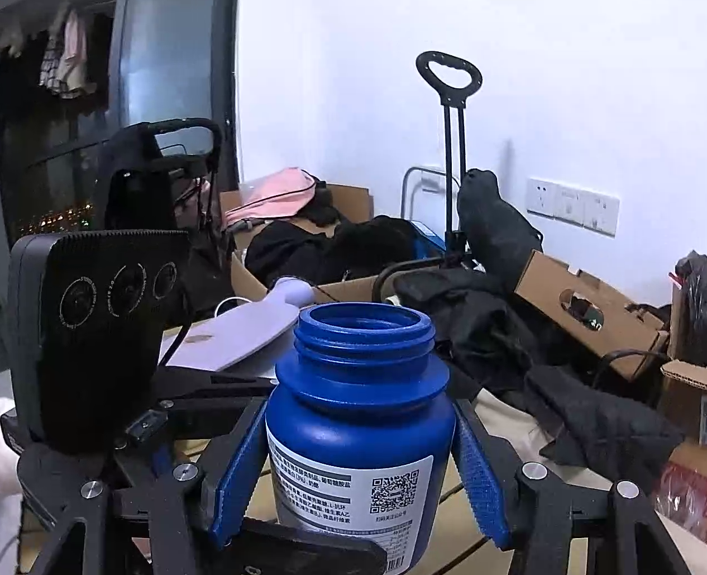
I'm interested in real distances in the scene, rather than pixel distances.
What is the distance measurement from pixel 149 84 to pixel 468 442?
6.576 feet

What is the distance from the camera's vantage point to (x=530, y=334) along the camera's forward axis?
481 millimetres

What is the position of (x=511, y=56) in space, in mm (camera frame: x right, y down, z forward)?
(407, -622, 688)

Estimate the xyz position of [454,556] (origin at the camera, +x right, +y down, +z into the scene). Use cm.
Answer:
(8.3, 21.9, 20.9)

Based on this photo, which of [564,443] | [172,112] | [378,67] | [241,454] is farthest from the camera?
[172,112]

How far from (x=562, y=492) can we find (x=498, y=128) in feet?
3.125

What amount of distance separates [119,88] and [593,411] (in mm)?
2076

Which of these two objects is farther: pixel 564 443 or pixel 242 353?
pixel 242 353

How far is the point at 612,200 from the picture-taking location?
1.910ft

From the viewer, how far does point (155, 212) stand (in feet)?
3.297

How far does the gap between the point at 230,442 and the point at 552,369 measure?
13.55 inches

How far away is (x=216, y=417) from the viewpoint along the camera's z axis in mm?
145

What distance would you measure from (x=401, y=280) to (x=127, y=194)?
83.4cm

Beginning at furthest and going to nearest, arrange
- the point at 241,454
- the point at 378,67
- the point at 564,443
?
the point at 378,67
the point at 564,443
the point at 241,454

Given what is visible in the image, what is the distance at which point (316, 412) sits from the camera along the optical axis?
9.2 centimetres

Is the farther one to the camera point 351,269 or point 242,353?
point 351,269

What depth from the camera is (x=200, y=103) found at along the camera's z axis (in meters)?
1.511

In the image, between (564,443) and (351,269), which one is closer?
(564,443)

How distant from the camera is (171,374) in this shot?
16.6 cm

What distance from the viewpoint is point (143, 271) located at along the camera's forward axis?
0.118 meters

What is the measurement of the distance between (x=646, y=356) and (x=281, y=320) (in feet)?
1.553

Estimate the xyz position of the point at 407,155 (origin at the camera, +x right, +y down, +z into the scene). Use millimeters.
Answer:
(187, -471, 1147)

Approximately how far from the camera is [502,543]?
0.188ft
